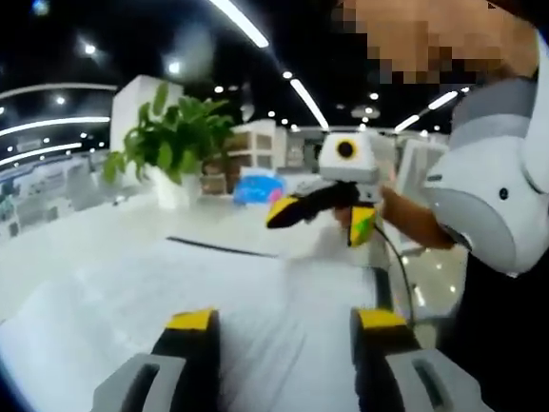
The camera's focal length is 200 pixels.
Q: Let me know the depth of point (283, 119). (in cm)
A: 511.2 cm.
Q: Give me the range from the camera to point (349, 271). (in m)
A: 0.187 m.
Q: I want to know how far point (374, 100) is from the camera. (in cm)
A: 376.7 cm.
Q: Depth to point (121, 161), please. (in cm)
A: 46.0 cm.
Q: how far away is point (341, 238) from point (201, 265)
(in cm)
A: 19.1 cm.
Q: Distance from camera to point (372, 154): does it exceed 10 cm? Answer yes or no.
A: Yes.
